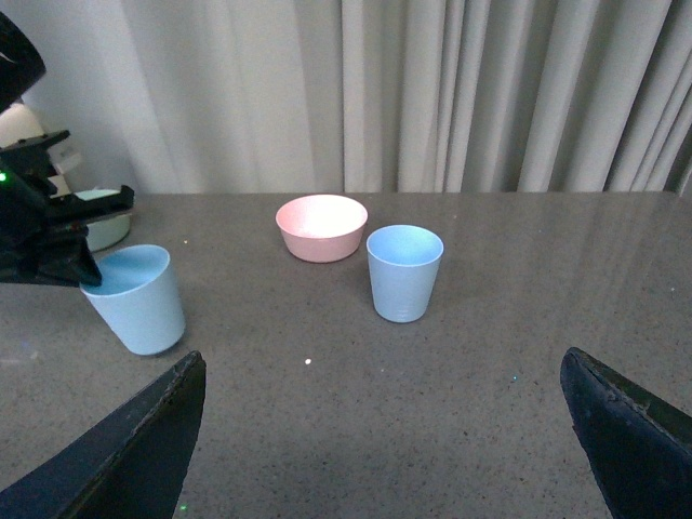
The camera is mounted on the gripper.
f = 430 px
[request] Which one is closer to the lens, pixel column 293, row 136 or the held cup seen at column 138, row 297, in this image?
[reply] In the comparison between pixel column 293, row 136 and the held cup seen at column 138, row 297, the closer to the camera is the held cup seen at column 138, row 297.
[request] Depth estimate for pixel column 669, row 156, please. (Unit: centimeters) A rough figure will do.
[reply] Pixel column 669, row 156 appears at a camera distance of 69 cm.
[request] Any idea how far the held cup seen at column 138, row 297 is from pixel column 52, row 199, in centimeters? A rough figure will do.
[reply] distance from the held cup seen at column 138, row 297 to pixel column 52, row 199 is roughly 10 cm
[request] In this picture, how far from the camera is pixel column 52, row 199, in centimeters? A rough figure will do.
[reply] The camera is separated from pixel column 52, row 199 by 33 cm.
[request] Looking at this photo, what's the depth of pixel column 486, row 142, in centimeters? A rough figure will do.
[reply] Seen from the camera, pixel column 486, row 142 lies at a depth of 70 cm.
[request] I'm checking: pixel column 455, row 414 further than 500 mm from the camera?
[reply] no
